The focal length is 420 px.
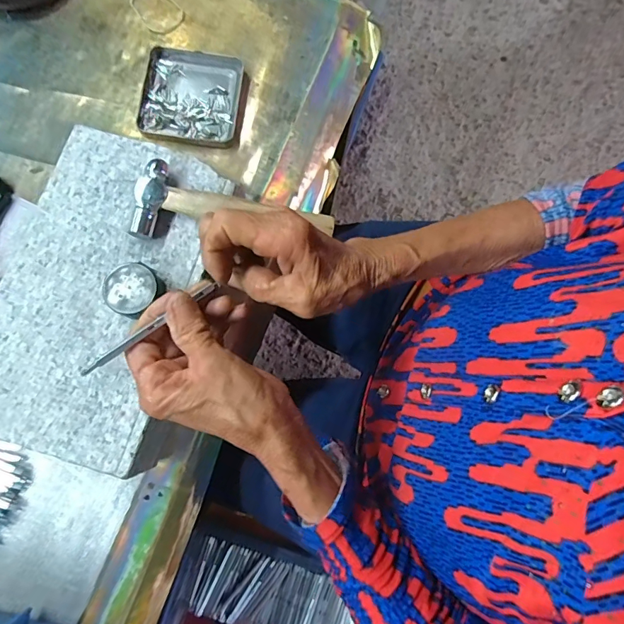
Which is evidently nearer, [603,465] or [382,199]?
[603,465]

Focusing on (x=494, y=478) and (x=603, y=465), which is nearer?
(x=603, y=465)

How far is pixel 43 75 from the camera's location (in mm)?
440

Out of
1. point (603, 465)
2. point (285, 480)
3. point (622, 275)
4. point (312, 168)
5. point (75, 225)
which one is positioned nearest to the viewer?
point (603, 465)

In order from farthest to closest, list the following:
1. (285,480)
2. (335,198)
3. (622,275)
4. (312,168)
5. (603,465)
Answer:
1. (335,198)
2. (312,168)
3. (285,480)
4. (622,275)
5. (603,465)

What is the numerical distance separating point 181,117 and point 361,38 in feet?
0.72

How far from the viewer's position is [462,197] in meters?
1.01

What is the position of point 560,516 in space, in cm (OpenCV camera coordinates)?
(10.7, 8.8, 18.2)

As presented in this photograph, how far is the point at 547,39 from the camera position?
1.11 m

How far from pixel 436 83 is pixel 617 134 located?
469 mm

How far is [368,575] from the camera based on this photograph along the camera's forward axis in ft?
0.84

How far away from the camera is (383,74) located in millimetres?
1074

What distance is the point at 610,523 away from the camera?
0.16m

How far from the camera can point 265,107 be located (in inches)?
17.40

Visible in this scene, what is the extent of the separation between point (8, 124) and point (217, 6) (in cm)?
25.3

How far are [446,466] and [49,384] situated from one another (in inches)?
10.94

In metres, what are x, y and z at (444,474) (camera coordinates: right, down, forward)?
(0.080, 0.098, 0.255)

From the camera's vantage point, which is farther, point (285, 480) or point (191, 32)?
point (191, 32)

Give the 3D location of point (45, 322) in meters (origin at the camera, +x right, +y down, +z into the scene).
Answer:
(-0.197, 0.008, 0.312)

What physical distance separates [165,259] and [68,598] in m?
0.29

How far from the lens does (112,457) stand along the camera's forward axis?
297 mm

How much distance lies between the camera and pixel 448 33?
111.5cm

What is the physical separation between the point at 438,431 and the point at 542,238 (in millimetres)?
165
